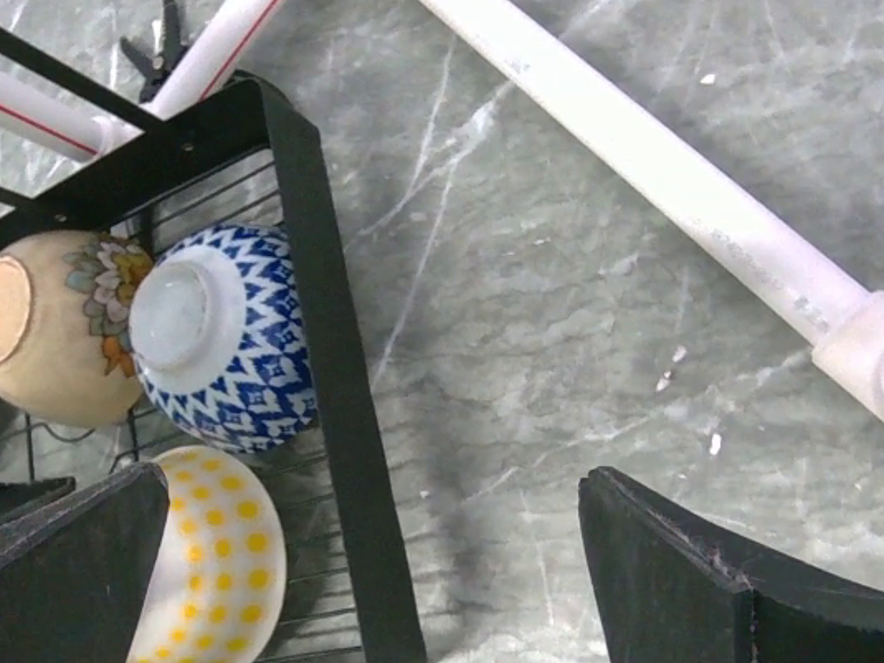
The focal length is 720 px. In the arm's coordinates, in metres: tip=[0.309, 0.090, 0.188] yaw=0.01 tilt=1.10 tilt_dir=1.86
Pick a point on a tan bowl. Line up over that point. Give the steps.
Tan bowl: pixel (43, 318)
Spot straight below the gripper: (591, 492)
Error right in the image: about -0.241 m
Error up in the image: about 0.085 m
Image right, in the arm's axes = (cos(yaw), sin(yaw)) = (cos(0.01), sin(0.01)) = (1.000, 0.010)
Image up, in the arm's axes = (-sin(yaw), cos(yaw)) = (-0.010, 1.000)
Move = error right * image right + error up * image up = -0.241 * (1.000, 0.010) + 0.085 * (-0.010, 1.000) = (-0.242, 0.083) m
Goal = tip + move = (0.309, 0.090) + (-0.242, 0.083) = (0.067, 0.173) m
Distance to move = sqrt((-0.242)^2 + 0.083^2) = 0.256 m
Already lined up (within 0.02 m)? 0.256 >= 0.02, so no
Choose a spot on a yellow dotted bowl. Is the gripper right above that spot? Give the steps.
Yellow dotted bowl: pixel (213, 599)
Spot straight below the gripper: (591, 492)
Error right in the image: about -0.142 m
Error up in the image: about -0.045 m
Image right, in the arm's axes = (cos(yaw), sin(yaw)) = (cos(0.01), sin(0.01)) = (1.000, 0.010)
Image up, in the arm's axes = (-sin(yaw), cos(yaw)) = (-0.010, 1.000)
Move = error right * image right + error up * image up = -0.142 * (1.000, 0.010) + (-0.045) * (-0.010, 1.000) = (-0.142, -0.046) m
Goal = tip + move = (0.309, 0.090) + (-0.142, -0.046) = (0.167, 0.044) m
Distance to move = sqrt((-0.142)^2 + (-0.046)^2) = 0.149 m
Lined up (within 0.02 m)? 0.149 >= 0.02, so no
